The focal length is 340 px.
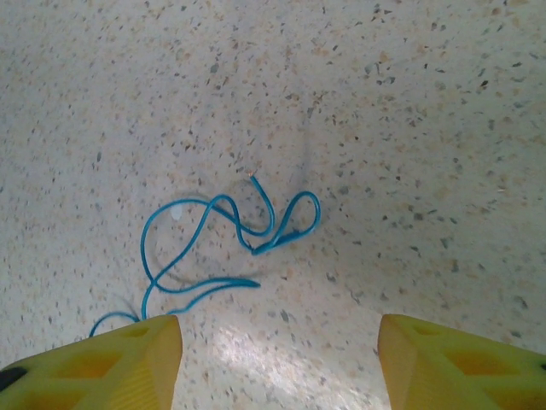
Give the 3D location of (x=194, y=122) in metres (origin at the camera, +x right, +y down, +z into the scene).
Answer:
(-0.039, -0.042, 0.162)

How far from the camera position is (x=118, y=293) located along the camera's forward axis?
180mm

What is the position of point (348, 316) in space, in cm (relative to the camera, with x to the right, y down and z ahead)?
(2.9, 4.2, 13.1)

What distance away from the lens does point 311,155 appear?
138 mm

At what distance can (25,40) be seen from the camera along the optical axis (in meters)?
0.22

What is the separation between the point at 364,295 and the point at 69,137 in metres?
0.19

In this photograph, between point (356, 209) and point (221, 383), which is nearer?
point (356, 209)

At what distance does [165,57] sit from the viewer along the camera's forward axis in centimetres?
17.1

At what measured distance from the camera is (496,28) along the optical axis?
0.11m

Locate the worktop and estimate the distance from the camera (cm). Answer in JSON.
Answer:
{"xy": [409, 128], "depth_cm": 12.3}

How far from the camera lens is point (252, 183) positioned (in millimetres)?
149

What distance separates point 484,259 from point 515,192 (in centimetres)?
2.4

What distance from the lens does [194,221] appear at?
0.528 ft

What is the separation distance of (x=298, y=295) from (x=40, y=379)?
94 millimetres

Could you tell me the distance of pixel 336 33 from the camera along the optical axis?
135 mm

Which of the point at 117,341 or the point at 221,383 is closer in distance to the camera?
the point at 117,341

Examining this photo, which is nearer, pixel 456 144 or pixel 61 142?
pixel 456 144

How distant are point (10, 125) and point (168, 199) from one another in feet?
0.48
